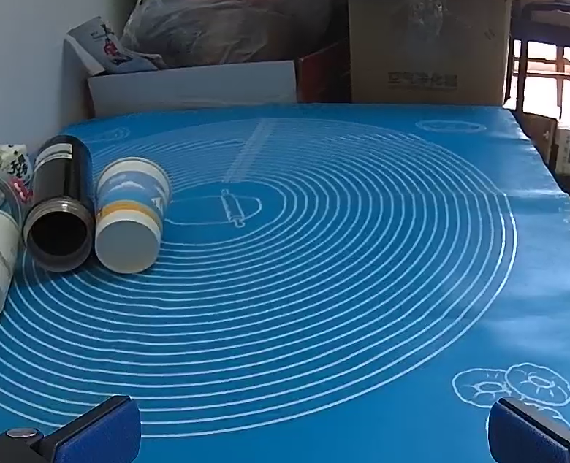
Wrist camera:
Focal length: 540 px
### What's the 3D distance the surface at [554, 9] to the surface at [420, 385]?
~70 centimeters.

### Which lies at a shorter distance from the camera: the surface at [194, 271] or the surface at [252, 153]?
The surface at [194, 271].

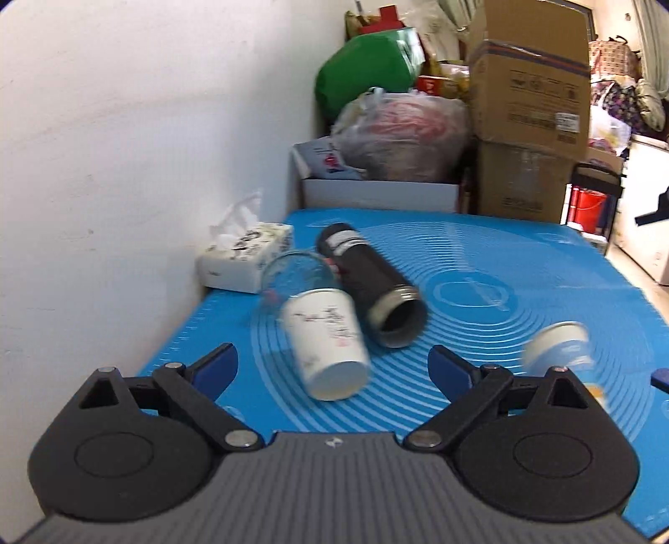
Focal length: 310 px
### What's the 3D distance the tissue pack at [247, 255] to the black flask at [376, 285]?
~17 centimeters.

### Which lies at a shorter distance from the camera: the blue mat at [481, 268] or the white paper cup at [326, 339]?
The white paper cup.

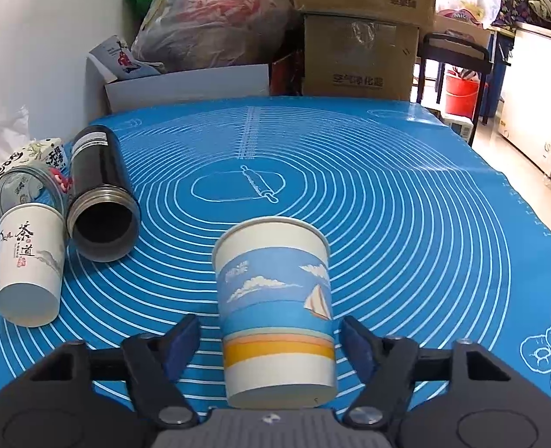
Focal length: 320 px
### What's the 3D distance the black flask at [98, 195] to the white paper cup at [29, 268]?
~8 centimeters.

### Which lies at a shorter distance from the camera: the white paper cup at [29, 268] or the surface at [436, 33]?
The white paper cup at [29, 268].

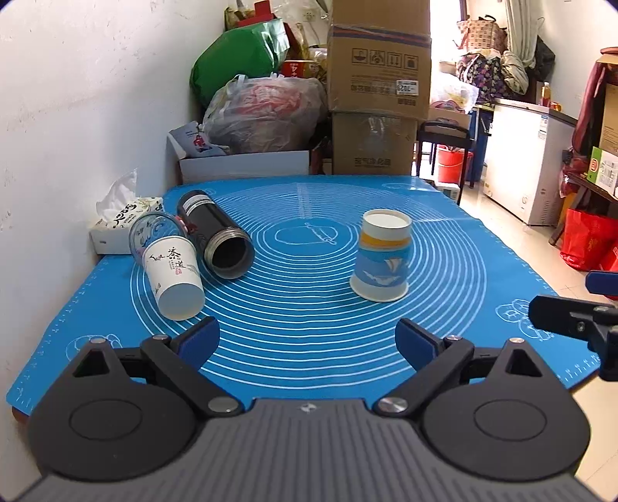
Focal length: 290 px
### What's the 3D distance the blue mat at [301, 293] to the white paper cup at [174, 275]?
~14 centimeters.

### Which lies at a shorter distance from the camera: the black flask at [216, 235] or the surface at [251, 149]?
The black flask at [216, 235].

